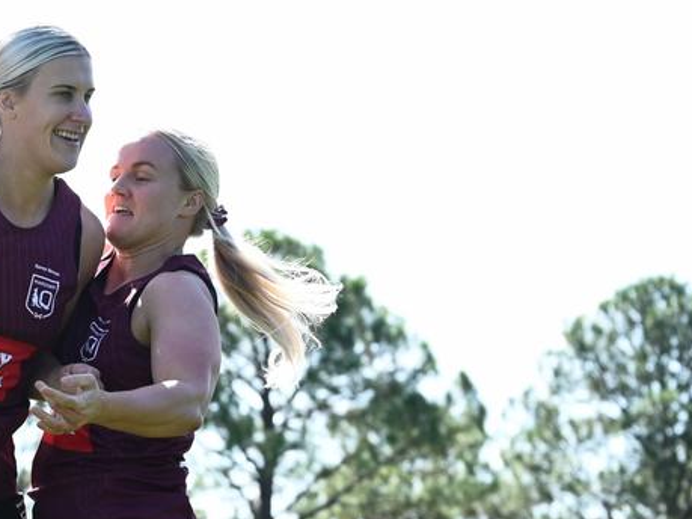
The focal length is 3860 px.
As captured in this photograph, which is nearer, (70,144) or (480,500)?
(70,144)

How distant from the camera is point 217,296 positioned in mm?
10701

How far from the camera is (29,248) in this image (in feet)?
33.4

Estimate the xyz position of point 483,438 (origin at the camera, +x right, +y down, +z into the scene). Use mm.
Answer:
(2800, 3651, 79164)

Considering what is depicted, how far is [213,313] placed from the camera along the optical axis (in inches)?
398

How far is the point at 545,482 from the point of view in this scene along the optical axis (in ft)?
260

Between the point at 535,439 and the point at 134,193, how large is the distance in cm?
6987

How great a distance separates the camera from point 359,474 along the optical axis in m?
76.9

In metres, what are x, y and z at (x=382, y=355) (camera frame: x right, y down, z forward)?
(0.72, 1.92, 77.58)

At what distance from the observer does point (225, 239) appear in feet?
35.8

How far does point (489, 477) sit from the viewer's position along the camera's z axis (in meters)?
79.0

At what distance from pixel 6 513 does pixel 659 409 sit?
226 ft

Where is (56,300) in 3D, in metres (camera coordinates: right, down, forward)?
(-0.77, 0.11, 10.29)

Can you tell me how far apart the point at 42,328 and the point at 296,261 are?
1.76 m

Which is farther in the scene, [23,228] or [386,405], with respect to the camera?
[386,405]

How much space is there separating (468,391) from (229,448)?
623 cm

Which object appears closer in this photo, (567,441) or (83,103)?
(83,103)

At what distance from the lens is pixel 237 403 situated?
2978 inches

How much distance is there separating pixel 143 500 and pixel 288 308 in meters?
1.29

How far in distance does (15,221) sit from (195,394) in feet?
2.77

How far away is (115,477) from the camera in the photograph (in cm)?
1000
